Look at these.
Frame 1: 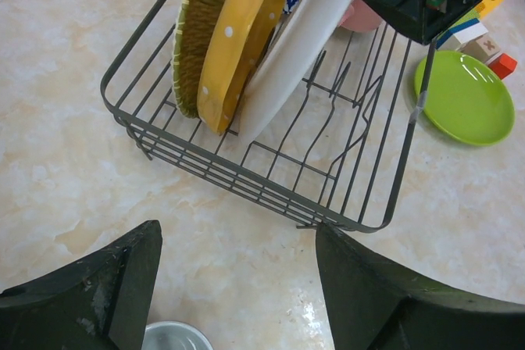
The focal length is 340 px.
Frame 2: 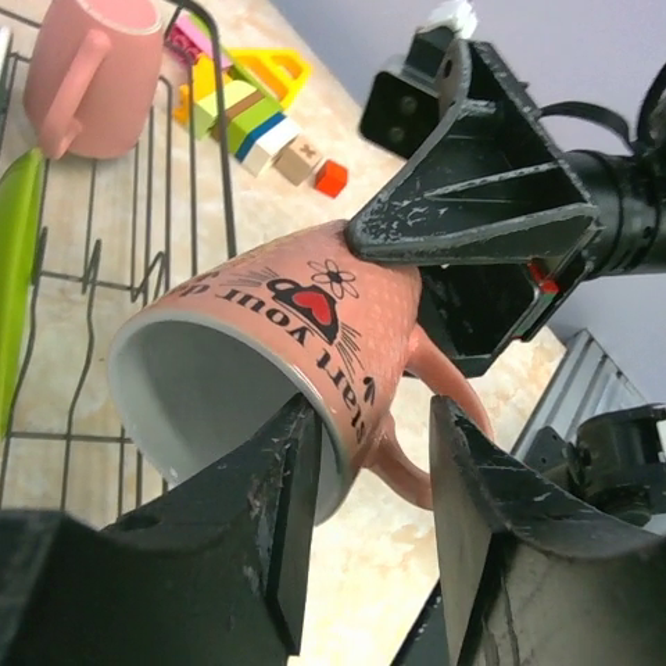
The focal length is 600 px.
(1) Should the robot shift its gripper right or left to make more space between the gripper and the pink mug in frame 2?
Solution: right
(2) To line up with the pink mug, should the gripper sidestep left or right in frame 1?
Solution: right
